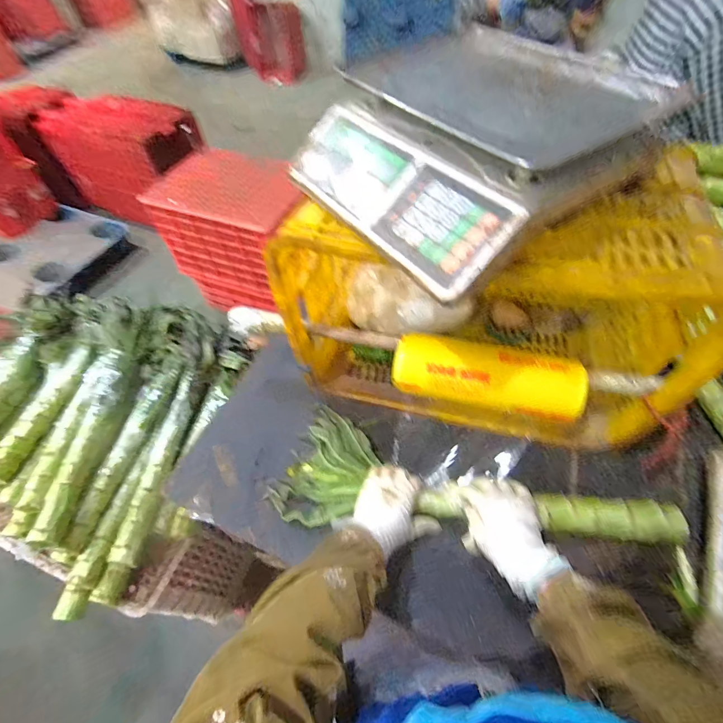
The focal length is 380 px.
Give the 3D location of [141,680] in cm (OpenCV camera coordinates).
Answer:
(-68.4, 99.2, 117.9)

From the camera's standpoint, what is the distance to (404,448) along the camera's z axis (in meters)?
0.672

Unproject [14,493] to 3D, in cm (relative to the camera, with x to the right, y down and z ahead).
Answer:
(-70.6, 26.9, 77.1)

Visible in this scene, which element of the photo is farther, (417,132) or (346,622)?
(417,132)

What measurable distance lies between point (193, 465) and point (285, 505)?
186 millimetres

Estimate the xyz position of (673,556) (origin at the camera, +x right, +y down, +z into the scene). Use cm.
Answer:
(42.2, 26.3, 51.2)

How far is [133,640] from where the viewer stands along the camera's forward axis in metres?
1.228

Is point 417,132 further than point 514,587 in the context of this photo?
No

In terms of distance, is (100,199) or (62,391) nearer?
(62,391)

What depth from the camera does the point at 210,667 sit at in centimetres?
29.4

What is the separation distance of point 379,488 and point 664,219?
0.495 meters

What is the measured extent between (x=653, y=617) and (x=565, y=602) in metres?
0.216

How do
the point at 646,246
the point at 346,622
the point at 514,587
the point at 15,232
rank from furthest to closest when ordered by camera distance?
the point at 15,232 > the point at 514,587 > the point at 646,246 > the point at 346,622

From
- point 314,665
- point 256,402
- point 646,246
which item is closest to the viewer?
point 314,665

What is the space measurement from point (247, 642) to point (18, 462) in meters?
0.773

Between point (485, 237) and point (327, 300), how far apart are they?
1.252ft

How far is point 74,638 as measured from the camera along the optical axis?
47.82 inches

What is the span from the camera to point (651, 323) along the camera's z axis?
21.81 inches

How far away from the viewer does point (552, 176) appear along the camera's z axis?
14.01 inches

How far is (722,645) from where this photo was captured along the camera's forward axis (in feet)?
1.406

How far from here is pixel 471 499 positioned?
53.4cm

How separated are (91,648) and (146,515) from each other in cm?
88.4

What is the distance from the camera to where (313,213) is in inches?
18.84
